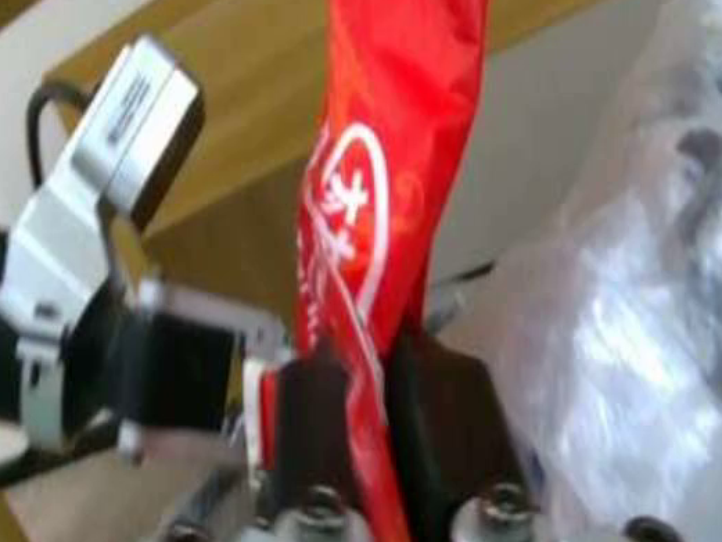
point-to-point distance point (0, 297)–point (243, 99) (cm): 20.9
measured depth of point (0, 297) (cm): 17.5
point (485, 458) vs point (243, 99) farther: point (243, 99)
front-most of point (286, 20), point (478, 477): point (478, 477)
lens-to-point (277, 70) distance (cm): 36.0
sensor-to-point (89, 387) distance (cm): 18.7
